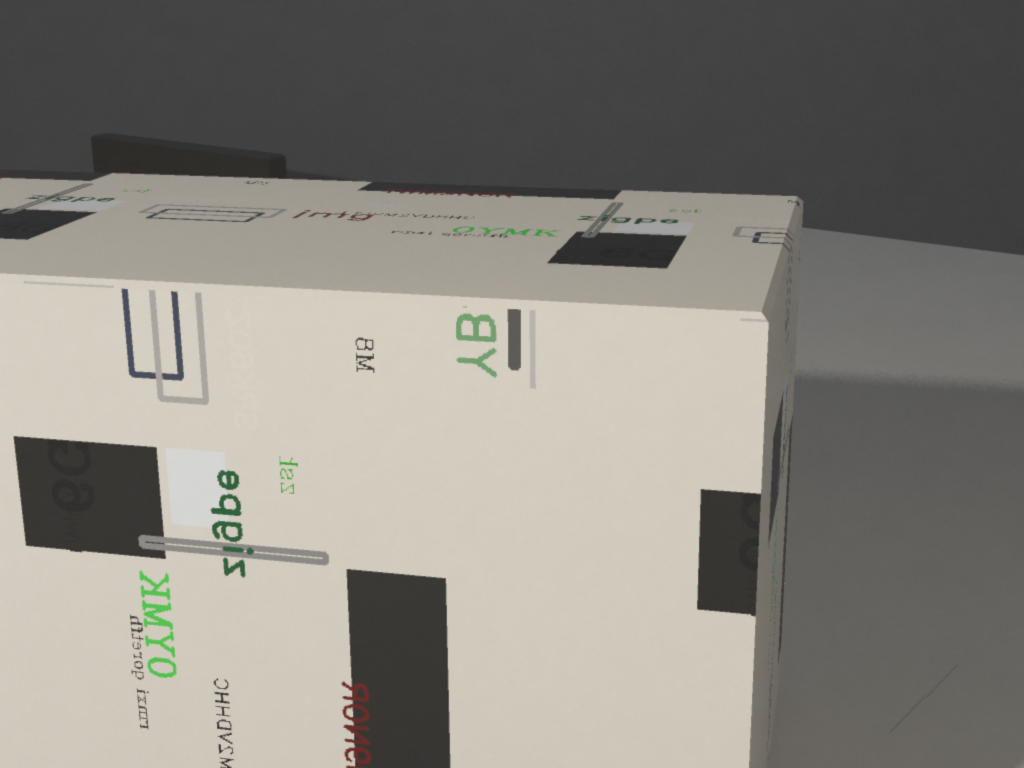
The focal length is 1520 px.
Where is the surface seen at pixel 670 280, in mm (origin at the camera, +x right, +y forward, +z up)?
(17, 163, 11)

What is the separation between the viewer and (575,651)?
0.543ft

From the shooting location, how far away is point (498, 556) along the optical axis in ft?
0.538

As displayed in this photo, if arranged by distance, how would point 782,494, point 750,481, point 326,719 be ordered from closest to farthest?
point 750,481, point 326,719, point 782,494

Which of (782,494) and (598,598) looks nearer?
(598,598)

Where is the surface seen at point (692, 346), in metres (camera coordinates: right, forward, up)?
(0.018, 0.152, 0.004)

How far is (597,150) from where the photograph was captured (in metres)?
2.892

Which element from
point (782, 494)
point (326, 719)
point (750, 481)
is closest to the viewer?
point (750, 481)

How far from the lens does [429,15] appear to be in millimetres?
2856

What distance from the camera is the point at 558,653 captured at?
0.166m

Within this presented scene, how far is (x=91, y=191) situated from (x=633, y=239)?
83 mm

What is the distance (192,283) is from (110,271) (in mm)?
12

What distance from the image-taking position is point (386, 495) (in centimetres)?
16.5

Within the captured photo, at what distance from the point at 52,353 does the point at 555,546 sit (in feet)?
0.197

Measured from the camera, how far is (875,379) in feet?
1.257

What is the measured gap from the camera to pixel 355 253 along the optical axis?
177mm

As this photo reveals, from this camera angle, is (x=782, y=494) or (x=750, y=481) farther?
(x=782, y=494)

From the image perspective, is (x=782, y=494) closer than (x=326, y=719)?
No

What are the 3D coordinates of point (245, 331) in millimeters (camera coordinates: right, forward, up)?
(-29, 163, 6)

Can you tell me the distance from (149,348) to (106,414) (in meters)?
0.010

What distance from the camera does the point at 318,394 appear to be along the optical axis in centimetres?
16.3

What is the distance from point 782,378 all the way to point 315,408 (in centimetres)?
5.8

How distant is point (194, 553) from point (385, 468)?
0.026 meters
